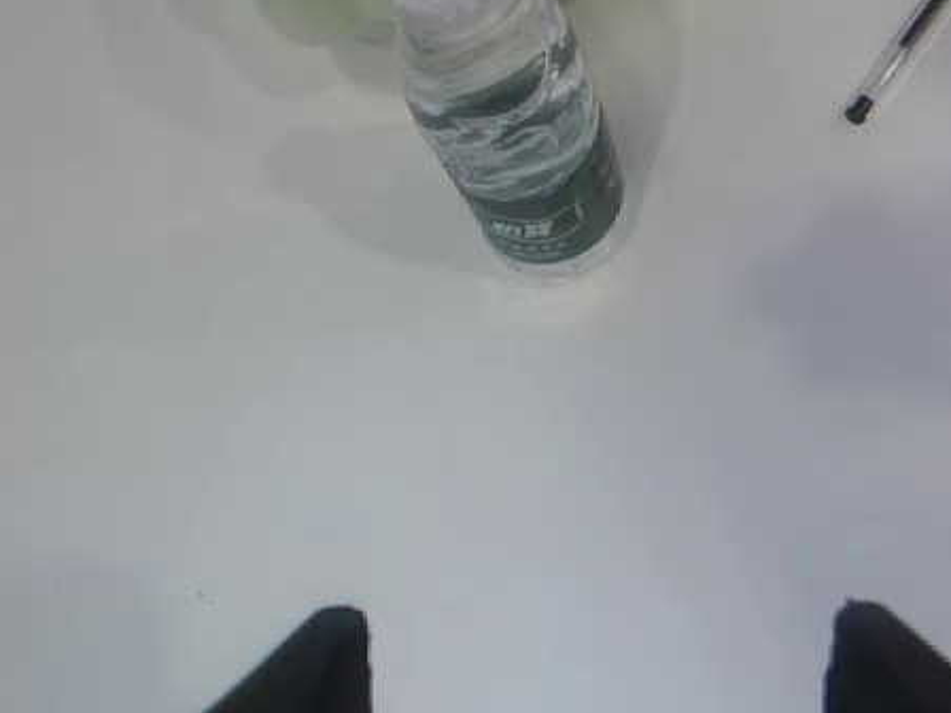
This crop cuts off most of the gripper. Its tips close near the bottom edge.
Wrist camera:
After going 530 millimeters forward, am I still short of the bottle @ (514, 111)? No.
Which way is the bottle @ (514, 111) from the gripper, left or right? Left.
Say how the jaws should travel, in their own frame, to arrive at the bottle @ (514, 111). Left: 22 millimeters / up: 43 millimeters / forward: 223 millimeters.
